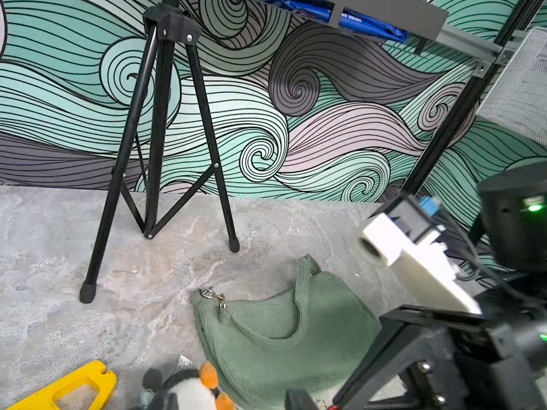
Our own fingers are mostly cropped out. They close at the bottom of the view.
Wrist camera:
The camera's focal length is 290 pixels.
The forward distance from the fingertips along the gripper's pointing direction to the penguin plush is 4.2 inches.
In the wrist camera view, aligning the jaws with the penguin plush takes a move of 0.9 inches left and 6.0 inches down.
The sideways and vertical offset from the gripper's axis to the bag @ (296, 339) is 3.6 inches right and 8.5 inches down.
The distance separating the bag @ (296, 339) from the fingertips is 13.4 inches.
